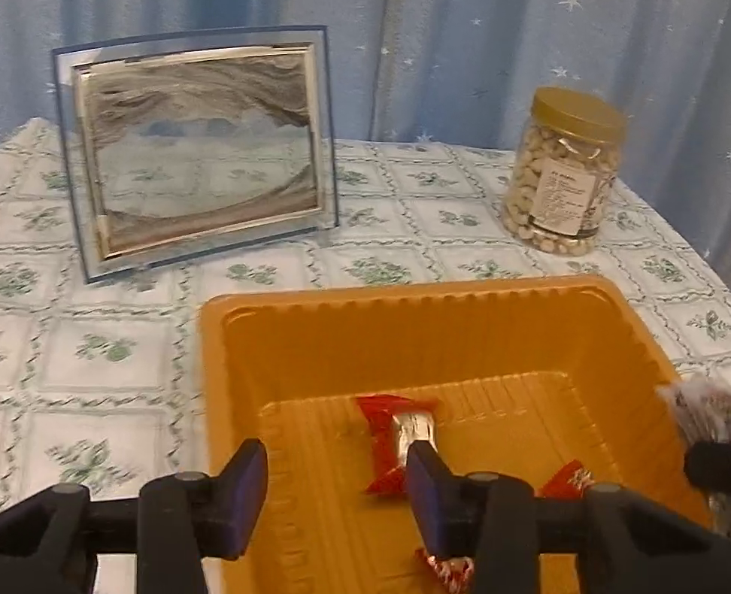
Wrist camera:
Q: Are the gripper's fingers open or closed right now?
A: They are open.
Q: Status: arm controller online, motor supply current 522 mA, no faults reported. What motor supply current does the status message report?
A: The status message reports a motor supply current of 522 mA.
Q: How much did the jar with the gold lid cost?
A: I can't tell the jar's price from this photo.
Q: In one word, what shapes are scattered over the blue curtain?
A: Stars
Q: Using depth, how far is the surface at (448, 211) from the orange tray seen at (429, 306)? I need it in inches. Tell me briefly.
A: About 9.5 inches.
